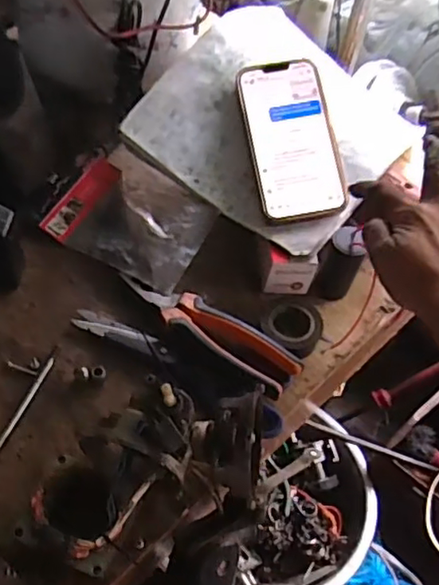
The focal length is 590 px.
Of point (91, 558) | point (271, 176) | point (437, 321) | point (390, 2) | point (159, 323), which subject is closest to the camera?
point (91, 558)

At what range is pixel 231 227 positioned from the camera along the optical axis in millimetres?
590

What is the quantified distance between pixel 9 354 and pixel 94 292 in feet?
0.336

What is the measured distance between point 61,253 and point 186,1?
313 mm

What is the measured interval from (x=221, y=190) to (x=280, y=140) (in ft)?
0.240

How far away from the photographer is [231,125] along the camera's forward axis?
0.625 metres

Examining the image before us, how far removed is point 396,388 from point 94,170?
0.517 meters

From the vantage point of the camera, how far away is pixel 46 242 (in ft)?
1.956

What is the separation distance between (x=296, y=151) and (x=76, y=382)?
1.006 feet

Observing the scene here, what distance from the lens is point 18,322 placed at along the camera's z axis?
1.767 ft

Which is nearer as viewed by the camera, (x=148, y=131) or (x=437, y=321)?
(x=437, y=321)

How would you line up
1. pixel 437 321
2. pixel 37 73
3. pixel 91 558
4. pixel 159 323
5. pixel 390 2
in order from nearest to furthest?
pixel 91 558
pixel 437 321
pixel 159 323
pixel 37 73
pixel 390 2

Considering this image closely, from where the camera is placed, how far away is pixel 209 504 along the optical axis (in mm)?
460

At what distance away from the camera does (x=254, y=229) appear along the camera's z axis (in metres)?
0.582

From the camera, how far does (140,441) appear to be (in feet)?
1.281

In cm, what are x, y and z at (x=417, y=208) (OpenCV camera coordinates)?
(14.8, -5.9, 48.8)

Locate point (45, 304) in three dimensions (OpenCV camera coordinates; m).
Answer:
(-0.166, 0.013, 0.555)

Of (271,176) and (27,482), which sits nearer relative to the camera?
(27,482)

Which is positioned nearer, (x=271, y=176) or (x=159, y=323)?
(x=159, y=323)

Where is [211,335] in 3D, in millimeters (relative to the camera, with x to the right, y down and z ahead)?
(-8, 41, 540)

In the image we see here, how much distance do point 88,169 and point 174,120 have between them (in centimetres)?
9.9

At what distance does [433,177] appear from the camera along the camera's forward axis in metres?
0.511

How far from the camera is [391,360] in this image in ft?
2.844
